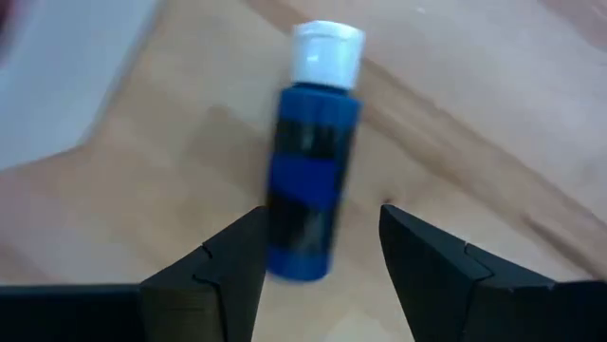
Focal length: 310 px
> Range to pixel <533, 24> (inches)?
About 5 in.
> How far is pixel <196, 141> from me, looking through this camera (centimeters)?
About 15 cm.
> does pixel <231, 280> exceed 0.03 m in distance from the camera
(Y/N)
Y.
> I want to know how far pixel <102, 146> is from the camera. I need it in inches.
About 6 in.
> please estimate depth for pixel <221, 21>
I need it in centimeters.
About 14 cm.
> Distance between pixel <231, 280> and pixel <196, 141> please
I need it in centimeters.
About 10 cm.
